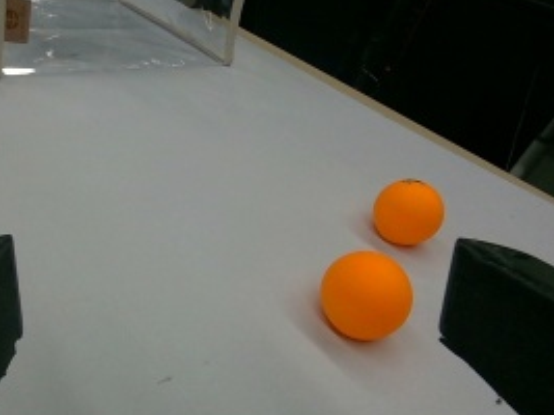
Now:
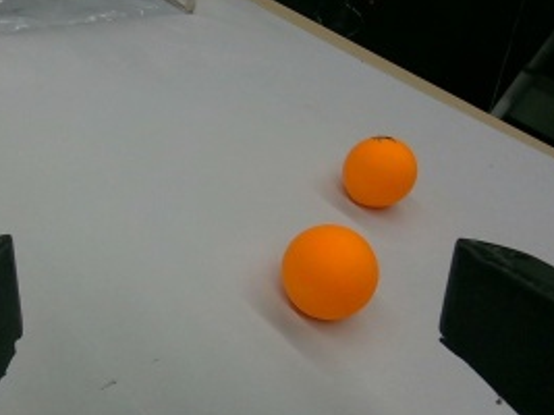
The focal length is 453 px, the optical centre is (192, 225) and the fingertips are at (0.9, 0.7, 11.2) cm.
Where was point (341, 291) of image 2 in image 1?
[378, 310]
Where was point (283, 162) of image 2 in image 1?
[316, 200]
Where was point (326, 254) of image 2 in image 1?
[365, 275]
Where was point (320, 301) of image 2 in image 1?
[357, 321]
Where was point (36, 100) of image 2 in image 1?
[92, 132]
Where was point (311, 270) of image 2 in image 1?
[351, 290]
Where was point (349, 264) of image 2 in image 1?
[386, 285]
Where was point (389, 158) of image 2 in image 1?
[418, 199]
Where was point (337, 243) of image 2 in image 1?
[374, 267]
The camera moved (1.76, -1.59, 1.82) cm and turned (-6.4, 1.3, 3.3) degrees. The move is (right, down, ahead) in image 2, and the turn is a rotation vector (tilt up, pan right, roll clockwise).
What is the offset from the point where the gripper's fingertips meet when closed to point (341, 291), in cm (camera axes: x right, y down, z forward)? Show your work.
Same point in image 1: (378, 310)
Lens distortion: small
Corrected for the turn = (378, 310) rotated by (6.4, -1.3, -3.3) degrees = (367, 248)
Shift in y = 248 − 291 = -43 px
Pixels from centre = 248 − 225 = 23 px
Depth = (focal length × move down − pixels from centre × move ahead) / shift = (453 × (-1.59) − 23 × 1.82) / (-43) = (-720.27 − 41.86) / (-43) = -762.13 / (-43) = 17.7 cm
Right of the camera = (x − centre x) × depth / focal length = (341 − 192) × 17.7 / 453 = 5.8 cm
Down from the camera = (y − centre y) × depth / focal length = (291 − 225) × 17.7 / 453 = 2.6 cm
From the fingertips = (right, down, depth) − fingertips = (5.8, 2.6, 17.7) − (0.9, 0.7, 11.2) = (4.9, 1.9, 6.5) cm
Would closing now pinch that exact spot? no
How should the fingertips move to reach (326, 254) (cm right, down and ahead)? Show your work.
Same point in image 1: (365, 275)
Lens distortion: small
Corrected for the turn = (365, 275) rotated by (6.4, -1.3, -3.3) degrees = (354, 214)
Shift in y = 214 − 254 = -40 px
Pixels from centre = 214 − 225 = -11 px
Depth = (focal length × move down − pixels from centre × move ahead) / shift = (453 × (-1.59) − (-11) × 1.82) / (-40) = (-720.27 − (-20.02)) / (-40) = -700.25 / (-40) = 17.5 cm
Right of the camera = (x − centre x) × depth / focal length = (326 − 192) × 17.5 / 453 = 5.2 cm
Down from the camera = (y − centre y) × depth / focal length = (254 − 225) × 17.5 / 453 = 1.1 cm
From the fingertips = (right, down, depth) − fingertips = (5.2, 1.1, 17.5) − (0.9, 0.7, 11.2) = (4.3, 0.4, 6.3) cm
Would closing now pinch that exact spot? no
